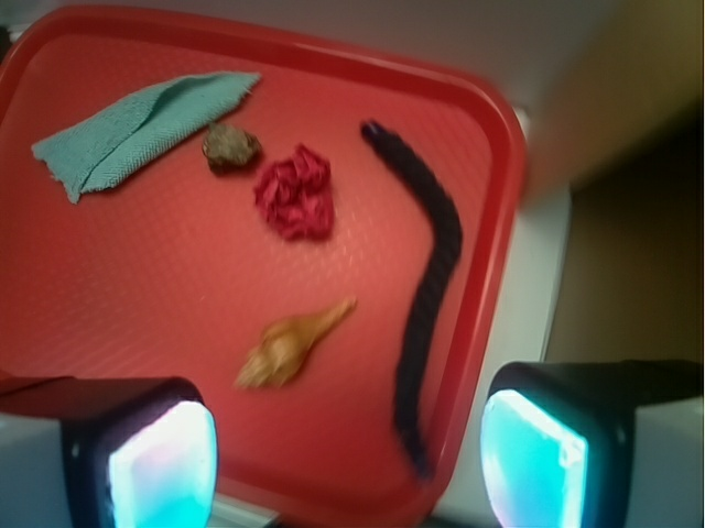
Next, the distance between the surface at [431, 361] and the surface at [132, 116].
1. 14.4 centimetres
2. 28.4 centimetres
2. 28.4 centimetres
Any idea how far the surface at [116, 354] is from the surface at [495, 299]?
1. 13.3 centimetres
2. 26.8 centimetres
2. 26.8 centimetres
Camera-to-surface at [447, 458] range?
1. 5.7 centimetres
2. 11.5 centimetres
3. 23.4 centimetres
3. 23.4 centimetres
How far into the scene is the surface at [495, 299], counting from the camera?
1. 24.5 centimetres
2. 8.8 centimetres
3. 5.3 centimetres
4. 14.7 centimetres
1. 24.5 centimetres
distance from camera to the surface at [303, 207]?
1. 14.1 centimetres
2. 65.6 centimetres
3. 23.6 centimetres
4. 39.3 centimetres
3. 23.6 centimetres
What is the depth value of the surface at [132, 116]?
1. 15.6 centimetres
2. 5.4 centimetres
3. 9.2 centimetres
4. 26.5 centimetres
4. 26.5 centimetres
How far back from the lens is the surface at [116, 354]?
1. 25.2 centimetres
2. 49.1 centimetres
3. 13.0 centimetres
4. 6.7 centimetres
1. 25.2 centimetres
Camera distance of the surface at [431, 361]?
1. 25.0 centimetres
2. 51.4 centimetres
1. 25.0 centimetres
